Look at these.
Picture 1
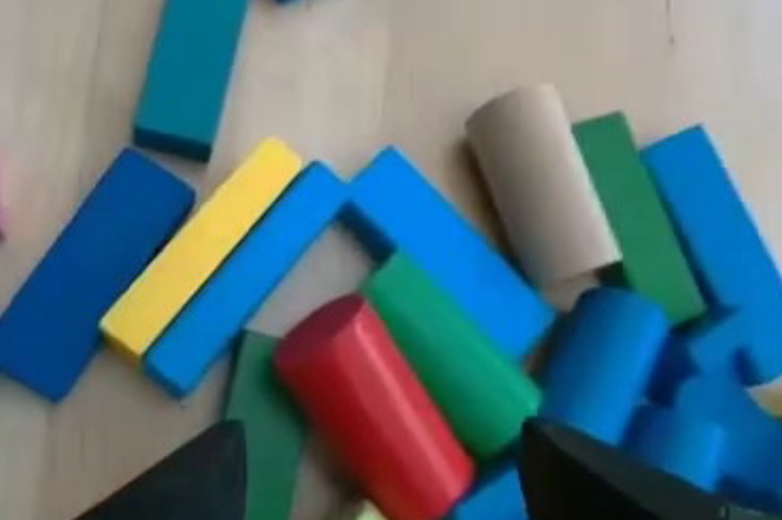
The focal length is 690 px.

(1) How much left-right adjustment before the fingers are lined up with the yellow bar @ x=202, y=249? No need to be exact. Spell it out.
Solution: left by four centimetres
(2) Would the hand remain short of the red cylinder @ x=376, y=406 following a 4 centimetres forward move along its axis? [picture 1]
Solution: yes
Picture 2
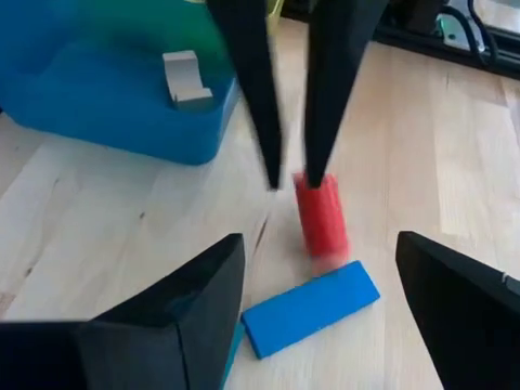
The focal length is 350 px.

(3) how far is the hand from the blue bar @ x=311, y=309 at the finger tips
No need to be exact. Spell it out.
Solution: thirteen centimetres
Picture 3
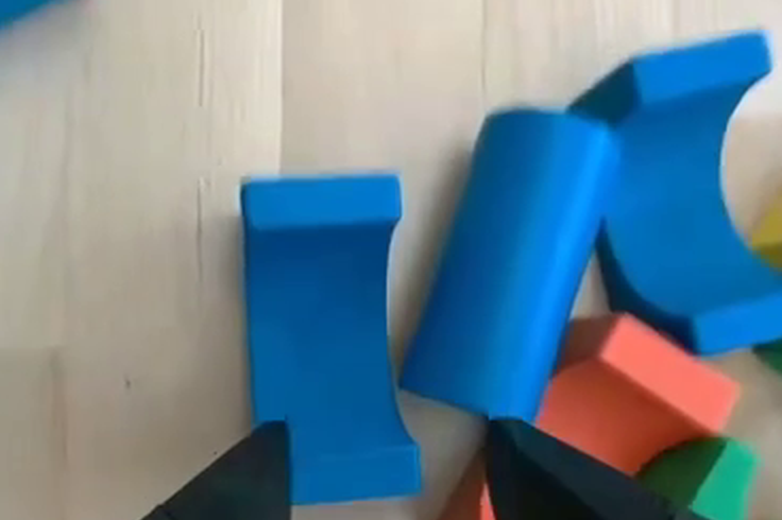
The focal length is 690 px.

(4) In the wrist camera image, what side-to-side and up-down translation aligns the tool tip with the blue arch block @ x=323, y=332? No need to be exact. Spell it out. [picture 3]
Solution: left by one centimetre, then up by one centimetre
